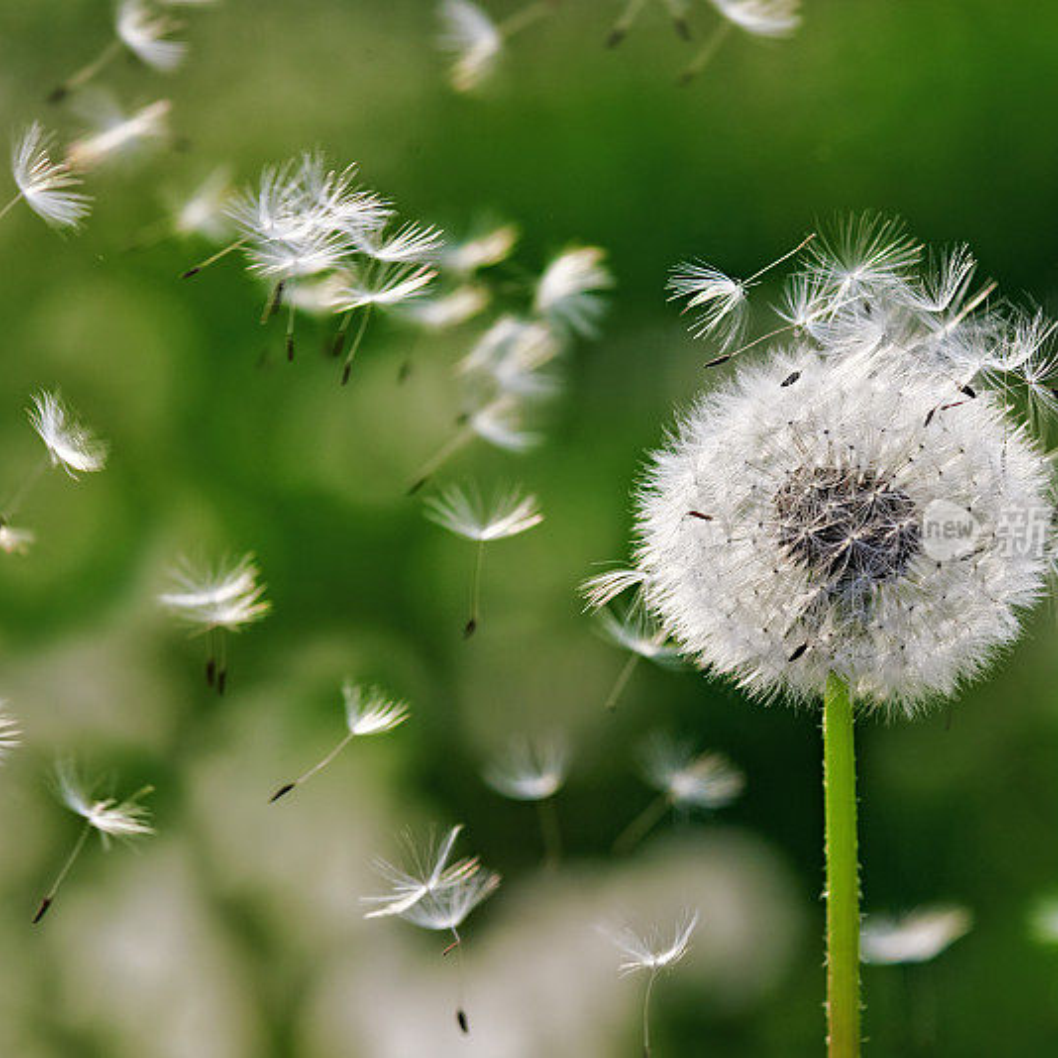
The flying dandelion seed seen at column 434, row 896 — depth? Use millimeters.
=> approximately 199 mm
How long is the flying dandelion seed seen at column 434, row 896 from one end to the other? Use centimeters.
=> approximately 1.9 cm
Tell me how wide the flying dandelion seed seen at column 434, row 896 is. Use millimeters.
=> approximately 13 mm
